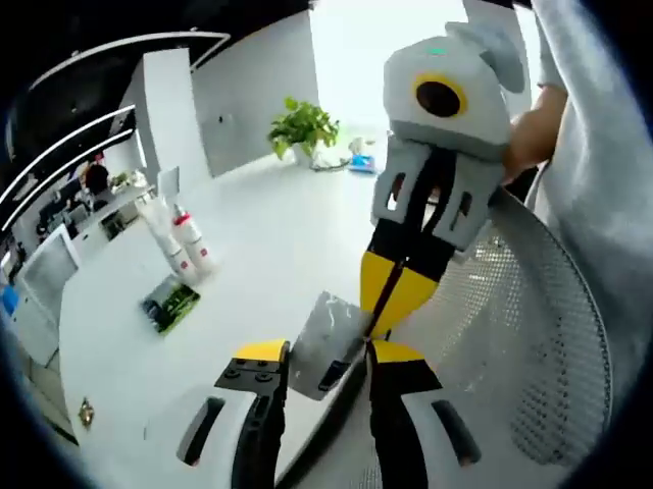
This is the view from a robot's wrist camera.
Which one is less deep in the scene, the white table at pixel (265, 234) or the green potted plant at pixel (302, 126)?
white table
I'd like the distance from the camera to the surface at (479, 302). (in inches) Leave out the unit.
10.6
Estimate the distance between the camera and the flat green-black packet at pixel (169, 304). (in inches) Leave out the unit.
12.5
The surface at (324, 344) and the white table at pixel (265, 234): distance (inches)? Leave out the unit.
17.0
